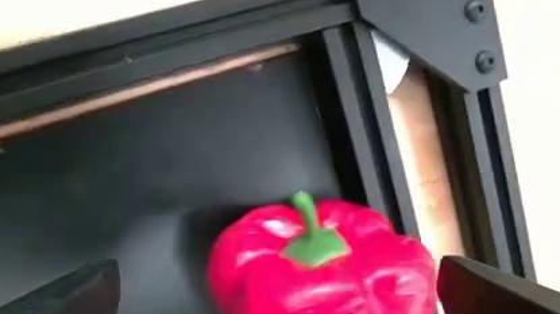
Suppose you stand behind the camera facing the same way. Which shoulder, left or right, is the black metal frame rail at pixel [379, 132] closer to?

right

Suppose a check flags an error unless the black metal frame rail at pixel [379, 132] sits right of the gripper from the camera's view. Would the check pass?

yes

